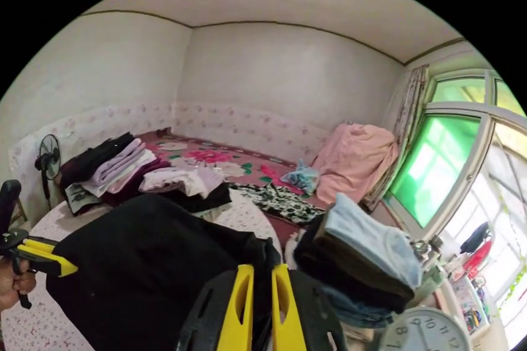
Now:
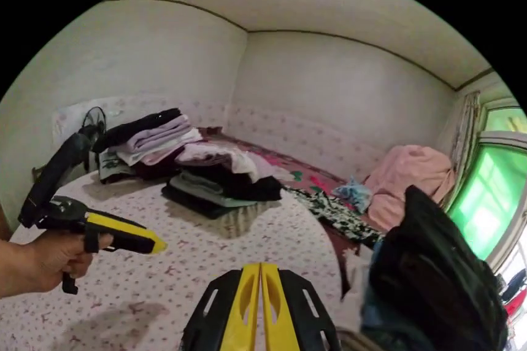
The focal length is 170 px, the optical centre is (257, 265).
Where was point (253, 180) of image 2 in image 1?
[204, 197]
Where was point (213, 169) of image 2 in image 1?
[171, 192]
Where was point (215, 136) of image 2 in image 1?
[165, 137]
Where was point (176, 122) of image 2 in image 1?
[131, 148]
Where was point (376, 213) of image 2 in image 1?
[324, 192]
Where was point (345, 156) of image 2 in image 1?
[293, 140]
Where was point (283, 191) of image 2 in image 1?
[232, 192]
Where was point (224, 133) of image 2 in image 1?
[173, 133]
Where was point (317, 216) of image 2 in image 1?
[265, 209]
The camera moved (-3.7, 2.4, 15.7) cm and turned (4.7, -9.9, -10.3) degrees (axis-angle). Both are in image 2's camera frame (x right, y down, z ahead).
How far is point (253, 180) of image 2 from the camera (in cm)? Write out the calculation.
Match in image 1: (204, 197)
Lens distortion: small
Without the rotation = (204, 197) rotated by (-4.7, 9.9, 10.3) degrees = (247, 209)
Shift in y = 209 - 180 = 29 px
Pixels from centre = 209 - 265 = -56 px
Depth = (focal length * move down - pixels from centre * move ahead) / shift = (170 * 2.4 - (-56) * 15.7) / 29 = (408 - (-879.2)) / 29 = 1287.2 / 29 = 44.4 cm
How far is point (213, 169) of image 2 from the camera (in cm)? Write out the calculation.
Match in image 1: (171, 192)
Lens distortion: too large to triangulate
Depth by eye: about 43.6 cm
